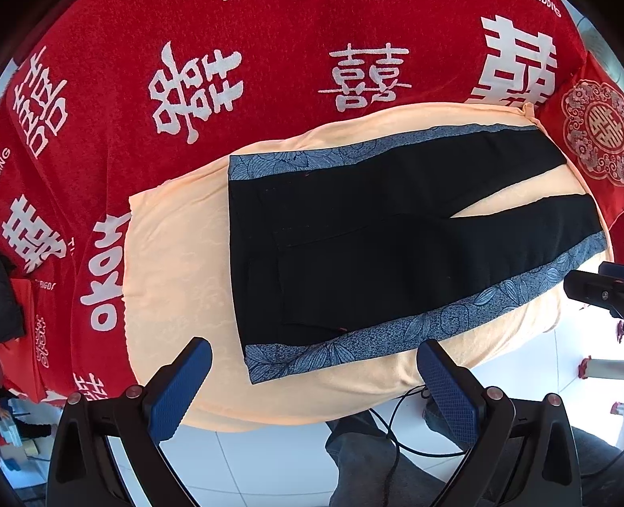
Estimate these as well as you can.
Between the spot at pixel <449, 163> and the spot at pixel <221, 458>, the lens is nearest to the spot at pixel <449, 163>.
Between the spot at pixel <306, 321> and the spot at pixel <184, 167>, the lens is nearest to the spot at pixel <306, 321>.
Between the spot at pixel <376, 260> and the spot at pixel <287, 471>, the lens is nearest to the spot at pixel <376, 260>.
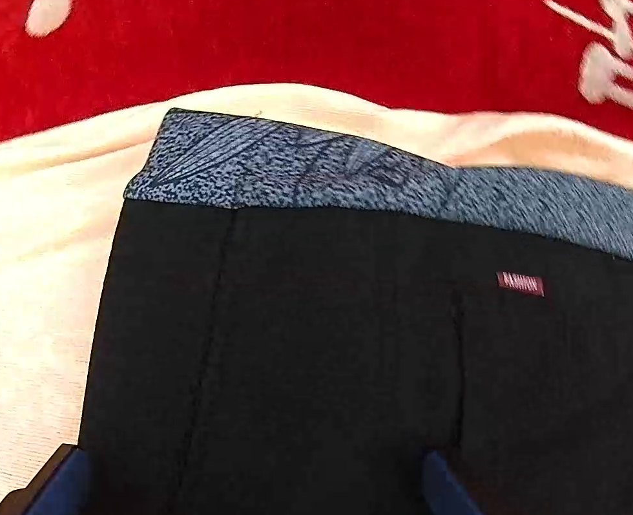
Between the spot at pixel <44, 394> and the spot at pixel <449, 130>, the lens is nearest to the spot at pixel <44, 394>.
Between the spot at pixel <327, 362> and the spot at pixel <179, 134>, the lens is nearest to the spot at pixel <327, 362>.
Between the spot at pixel <381, 294> and the spot at pixel <290, 54>, the lens is nearest to the spot at pixel <381, 294>.
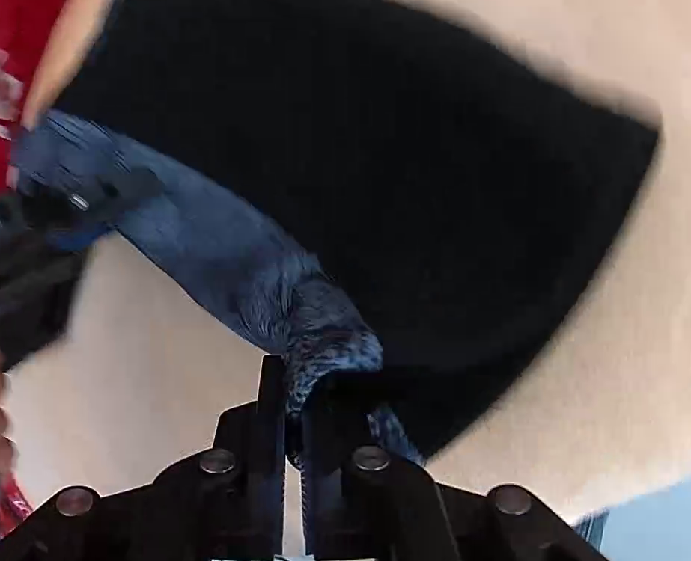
Between the spot at pixel <280, 73> and the spot at pixel <59, 385>, the lens is nearest to the spot at pixel <280, 73>.
Between the spot at pixel <498, 474> and the spot at pixel <641, 9>, the lens is nearest to the spot at pixel <641, 9>.
Between the spot at pixel <35, 83> and the spot at pixel <3, 16>, the lens is nearest to the spot at pixel <3, 16>.
